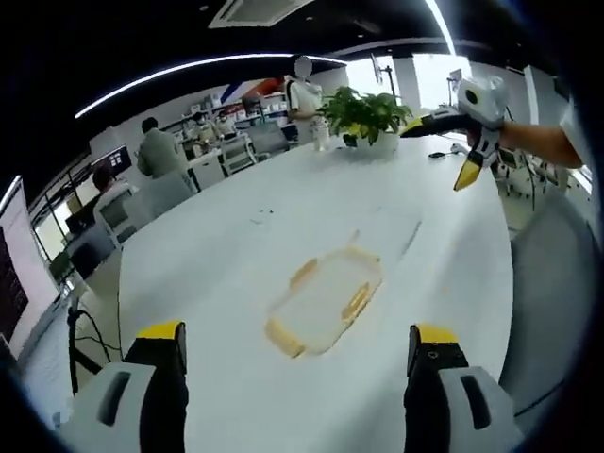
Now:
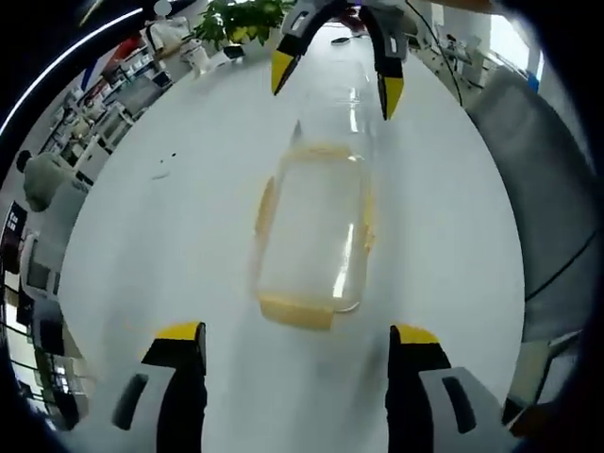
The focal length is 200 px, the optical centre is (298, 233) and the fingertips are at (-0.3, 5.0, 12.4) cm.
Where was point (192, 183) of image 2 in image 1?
[273, 238]
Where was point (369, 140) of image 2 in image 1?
[401, 257]
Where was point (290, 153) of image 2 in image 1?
[341, 248]
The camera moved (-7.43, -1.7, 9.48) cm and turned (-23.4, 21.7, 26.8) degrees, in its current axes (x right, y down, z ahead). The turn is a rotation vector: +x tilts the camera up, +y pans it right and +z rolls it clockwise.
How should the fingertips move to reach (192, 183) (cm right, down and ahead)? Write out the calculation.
In image 1: (273, 238)
Lens distortion: too large to triangulate
Depth by eye ≈ 27.3 cm
Right of the camera ≈ -16.5 cm
Down from the camera ≈ -7.8 cm
Offset = (right, down, depth) - fingertips = (-16.5, -7.8, 27.3) - (-0.3, 5.0, 12.4) = (-16.2, -12.8, 14.9) cm
Would closing now pinch that exact spot? no
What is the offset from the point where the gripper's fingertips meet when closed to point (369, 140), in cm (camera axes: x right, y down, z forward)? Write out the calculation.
In image 1: (401, 257)
Lens distortion: large, but it has little effect on this depth
Without the rotation = (401, 257) rotated by (23.4, -21.7, -26.8) degrees = (304, 146)
Shift in x = 304 - 369 = -65 px
Pixels from centre = 304 - 298 = 6 px
Depth = (focal length · move right - pixels from centre · move ahead) / shift = (200 · (-7.43) - 6 · 9.48) / (-65) = (-1486 - 56.88) / (-65) = -1542.88 / (-65) = 23.7 cm
Right of the camera ≈ 9.6 cm
Down from the camera ≈ -12.6 cm
Offset = (right, down, depth) - fingertips = (9.6, -12.6, 23.7) - (-0.3, 5.0, 12.4) = (9.9, -17.6, 11.3) cm
Would closing now pinch that exact spot? no
